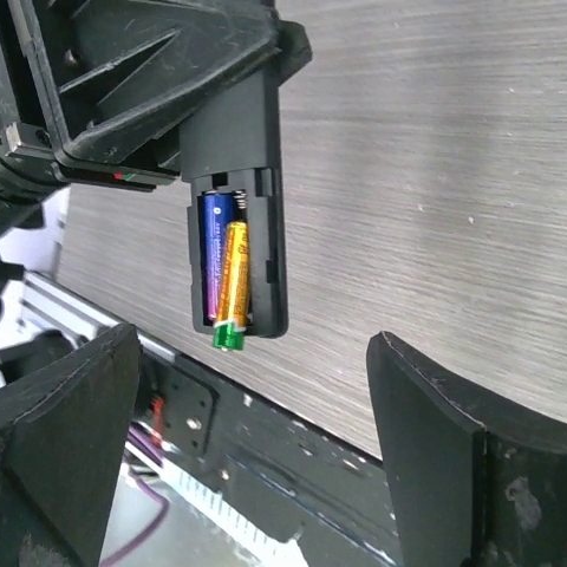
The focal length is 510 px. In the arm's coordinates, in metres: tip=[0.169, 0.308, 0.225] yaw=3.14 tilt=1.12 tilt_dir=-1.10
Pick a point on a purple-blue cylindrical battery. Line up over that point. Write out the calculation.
Purple-blue cylindrical battery: pixel (220, 206)
Where the gripper would land: (500, 327)
Error right in the image ≈ -0.022 m
Error up in the image ≈ 0.045 m
Image right, in the arm's axes = (cos(yaw), sin(yaw)) = (cos(3.14), sin(3.14)) = (-1.000, 0.002)
Image up, in the arm's axes = (-sin(yaw), cos(yaw)) = (-0.002, -1.000)
Move = error right × image right + error up × image up = -0.022 × (-1.000, 0.002) + 0.045 × (-0.002, -1.000) = (0.022, -0.045) m
New position = tip + move = (0.169, 0.308) + (0.022, -0.045) = (0.191, 0.263) m
Length of the move = √(0.022² + (-0.045)²) = 0.050 m
Lined up already (within 0.02 m)? 0.050 ≥ 0.02, so no
